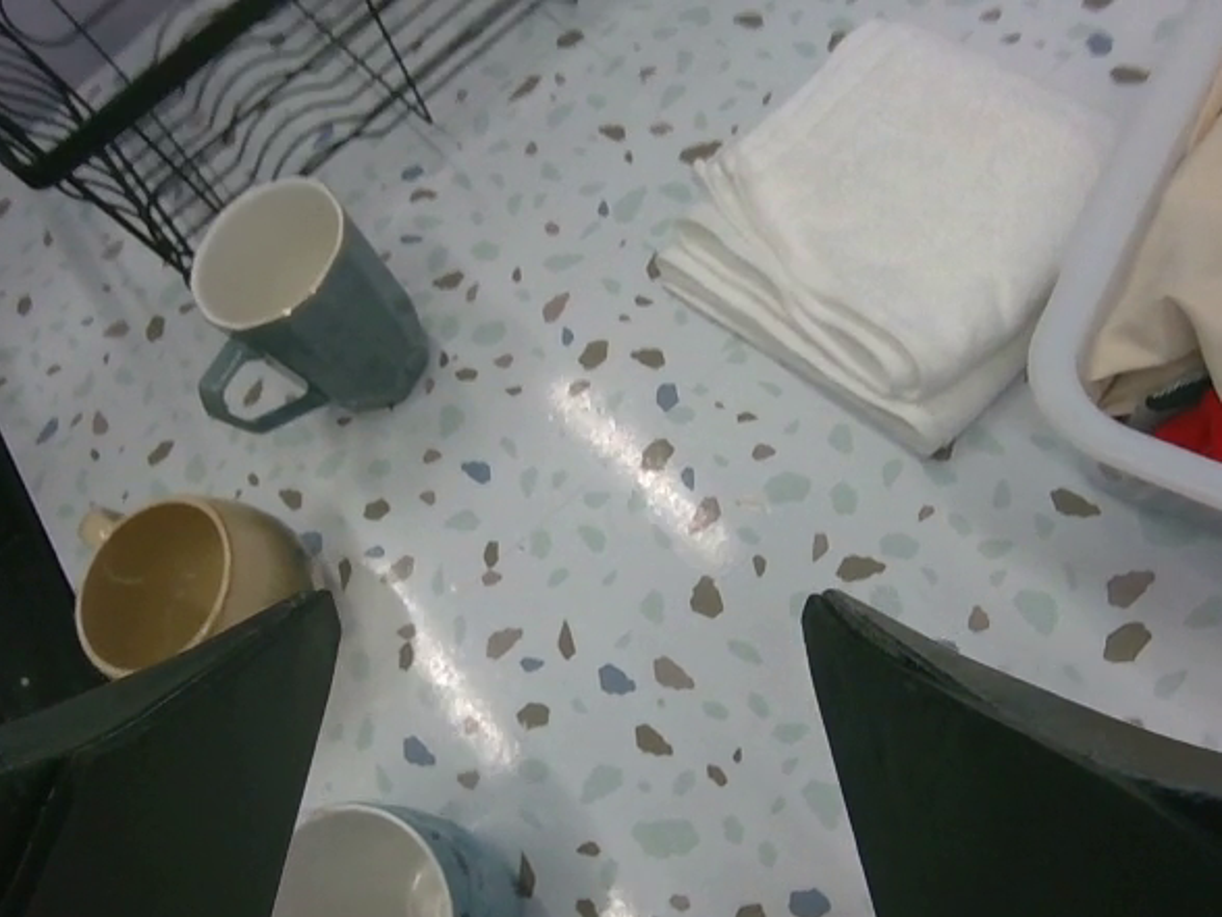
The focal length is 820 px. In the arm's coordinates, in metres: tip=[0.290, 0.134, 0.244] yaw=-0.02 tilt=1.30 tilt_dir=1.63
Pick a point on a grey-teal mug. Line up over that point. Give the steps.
Grey-teal mug: pixel (329, 306)
Going straight down, the gripper lands at: (719, 759)
Offset right in the picture ≈ -0.151 m
Offset up in the picture ≈ 0.194 m
Picture right, in the arm's axes = (cos(yaw), sin(yaw)) = (cos(-0.02), sin(-0.02)) = (1.000, -0.020)
Picture up, in the arm's axes = (-sin(yaw), cos(yaw)) = (0.020, 1.000)
Move = offset right * picture right + offset up * picture up = -0.151 * (1.000, -0.020) + 0.194 * (0.020, 1.000) = (-0.147, 0.197) m
New position = tip + move = (0.290, 0.134) + (-0.147, 0.197) = (0.143, 0.331) m
Distance to move = sqrt((-0.147)^2 + 0.197^2) = 0.246 m
Lined up before the move (within 0.02 m)? 0.246 >= 0.02, so no
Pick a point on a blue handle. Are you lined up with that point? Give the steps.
Blue handle: pixel (235, 354)
Going straight down, the gripper lands at: (719, 759)
Offset right in the picture ≈ -0.201 m
Offset up in the picture ≈ 0.179 m
Picture right, in the arm's axes = (cos(yaw), sin(yaw)) = (cos(-0.02), sin(-0.02)) = (1.000, -0.020)
Picture up, in the arm's axes = (-sin(yaw), cos(yaw)) = (0.020, 1.000)
Move = offset right * picture right + offset up * picture up = -0.201 * (1.000, -0.020) + 0.179 * (0.020, 1.000) = (-0.197, 0.183) m
New position = tip + move = (0.290, 0.134) + (-0.197, 0.183) = (0.093, 0.317) m
Distance to move = sqrt((-0.197)^2 + 0.183^2) = 0.269 m
Lined up (within 0.02 m)? 0.269 >= 0.02, so no
